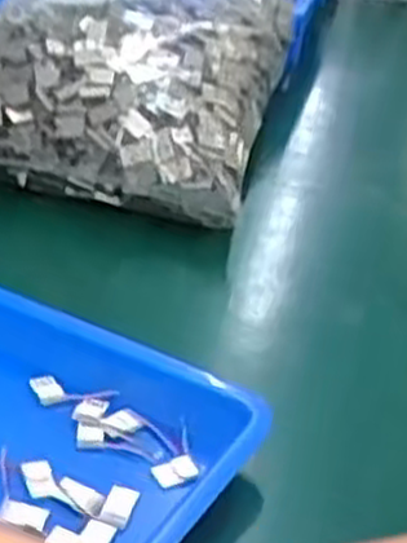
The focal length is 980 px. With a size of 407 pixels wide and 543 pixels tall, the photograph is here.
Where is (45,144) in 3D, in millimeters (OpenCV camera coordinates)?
(-91, -72, 569)

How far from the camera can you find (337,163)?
27.23 inches

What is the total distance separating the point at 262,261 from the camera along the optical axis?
1.876ft

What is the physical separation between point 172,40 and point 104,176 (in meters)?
0.091

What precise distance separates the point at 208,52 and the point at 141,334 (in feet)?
0.558

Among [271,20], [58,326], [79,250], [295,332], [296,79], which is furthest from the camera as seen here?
[296,79]

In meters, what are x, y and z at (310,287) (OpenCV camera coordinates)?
(0.058, 0.010, 0.545)

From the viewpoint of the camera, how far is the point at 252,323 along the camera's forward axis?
55.5 cm

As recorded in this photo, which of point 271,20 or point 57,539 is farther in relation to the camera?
point 271,20

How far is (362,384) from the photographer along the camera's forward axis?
1.743 ft

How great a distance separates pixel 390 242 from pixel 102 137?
18.1 cm

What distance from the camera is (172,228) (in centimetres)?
57.8

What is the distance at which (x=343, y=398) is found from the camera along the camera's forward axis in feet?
1.774

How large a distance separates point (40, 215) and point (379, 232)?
20.3cm

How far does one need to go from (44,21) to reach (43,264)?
143 millimetres

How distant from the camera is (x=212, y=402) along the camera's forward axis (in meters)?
0.426

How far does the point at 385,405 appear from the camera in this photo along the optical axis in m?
0.534

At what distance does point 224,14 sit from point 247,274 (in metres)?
0.176

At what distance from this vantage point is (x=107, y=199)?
0.581 m

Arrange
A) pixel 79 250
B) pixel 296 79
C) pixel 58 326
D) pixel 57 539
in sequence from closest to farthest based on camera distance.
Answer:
pixel 57 539 < pixel 58 326 < pixel 79 250 < pixel 296 79

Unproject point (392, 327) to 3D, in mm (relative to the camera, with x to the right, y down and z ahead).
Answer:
(98, 30, 527)

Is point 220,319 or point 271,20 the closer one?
point 220,319

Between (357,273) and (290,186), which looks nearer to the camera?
(357,273)
